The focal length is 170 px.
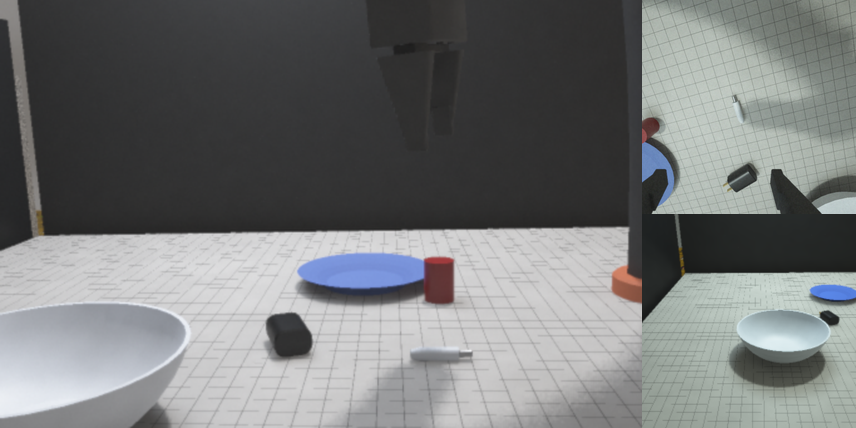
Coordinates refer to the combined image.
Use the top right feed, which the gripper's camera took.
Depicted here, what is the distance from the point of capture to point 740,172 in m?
0.307

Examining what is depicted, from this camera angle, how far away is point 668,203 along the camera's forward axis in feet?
1.121

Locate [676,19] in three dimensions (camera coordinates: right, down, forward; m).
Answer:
(-0.109, -0.132, 0.258)

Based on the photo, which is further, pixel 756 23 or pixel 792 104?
pixel 792 104

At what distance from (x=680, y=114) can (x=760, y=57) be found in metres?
0.165

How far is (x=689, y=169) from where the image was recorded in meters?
0.324

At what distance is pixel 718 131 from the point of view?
30.6 cm

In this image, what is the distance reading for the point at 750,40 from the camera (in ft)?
0.882

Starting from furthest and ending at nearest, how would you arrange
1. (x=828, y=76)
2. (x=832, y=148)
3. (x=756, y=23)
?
(x=832, y=148) > (x=828, y=76) > (x=756, y=23)

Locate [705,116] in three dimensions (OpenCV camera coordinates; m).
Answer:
(-0.074, 0.017, 0.298)

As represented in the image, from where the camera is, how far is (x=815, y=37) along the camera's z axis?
271mm

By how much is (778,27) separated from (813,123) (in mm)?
167

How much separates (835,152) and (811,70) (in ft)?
0.506

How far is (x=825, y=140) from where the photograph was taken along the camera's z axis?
314 mm

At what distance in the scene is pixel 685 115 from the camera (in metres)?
0.297

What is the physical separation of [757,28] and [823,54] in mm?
109

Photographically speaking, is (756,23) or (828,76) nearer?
(756,23)
